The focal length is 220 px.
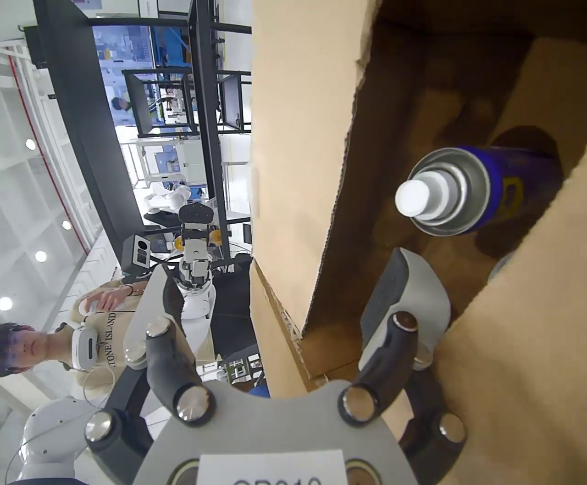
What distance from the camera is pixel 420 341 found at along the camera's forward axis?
0.252ft

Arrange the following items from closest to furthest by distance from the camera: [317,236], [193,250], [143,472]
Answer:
1. [143,472]
2. [317,236]
3. [193,250]

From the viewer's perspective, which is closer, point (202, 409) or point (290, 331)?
point (202, 409)

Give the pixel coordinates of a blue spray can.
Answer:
(495, 188)

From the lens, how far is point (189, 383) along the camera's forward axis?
0.064 metres

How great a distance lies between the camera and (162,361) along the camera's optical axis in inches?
2.69

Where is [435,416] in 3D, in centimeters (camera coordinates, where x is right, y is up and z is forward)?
(4.8, -5.6, 6.8)

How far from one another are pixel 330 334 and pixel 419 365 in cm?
12.8

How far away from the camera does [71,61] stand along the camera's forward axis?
1.460ft

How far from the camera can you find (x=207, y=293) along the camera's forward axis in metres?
0.478

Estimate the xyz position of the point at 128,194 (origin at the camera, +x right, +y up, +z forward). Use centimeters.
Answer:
(-54.0, 16.3, 72.4)

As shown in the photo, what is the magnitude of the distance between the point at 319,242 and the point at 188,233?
1.098 ft

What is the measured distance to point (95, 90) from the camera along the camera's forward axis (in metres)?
0.561

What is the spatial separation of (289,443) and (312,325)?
15.1 centimetres

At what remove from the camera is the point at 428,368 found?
7.9 centimetres

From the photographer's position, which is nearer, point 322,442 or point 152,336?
point 322,442

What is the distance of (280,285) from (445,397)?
0.150 meters

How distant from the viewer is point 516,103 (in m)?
0.124
